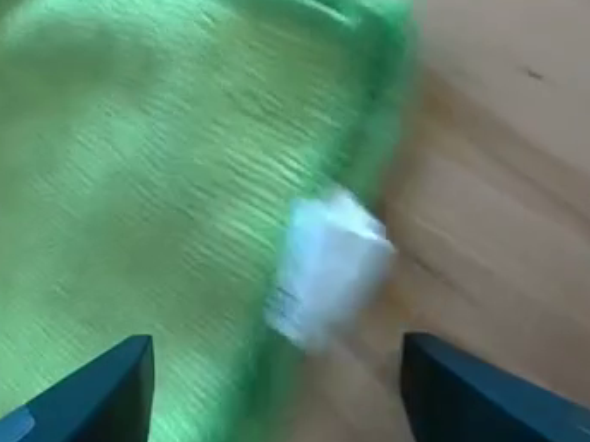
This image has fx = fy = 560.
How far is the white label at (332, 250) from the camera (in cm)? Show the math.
Real size ≈ 3.2 cm
Opposite edges: (275, 328), (364, 208)
Size in pixels = √((364 - 275)² + (328 - 208)²) = 149 px
Distance from the camera = focal length × real size / size in pixels = 560 × 3.2 / 149 = 12.0 cm
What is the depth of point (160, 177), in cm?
13.9
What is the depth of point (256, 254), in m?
0.124
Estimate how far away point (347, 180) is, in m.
0.116
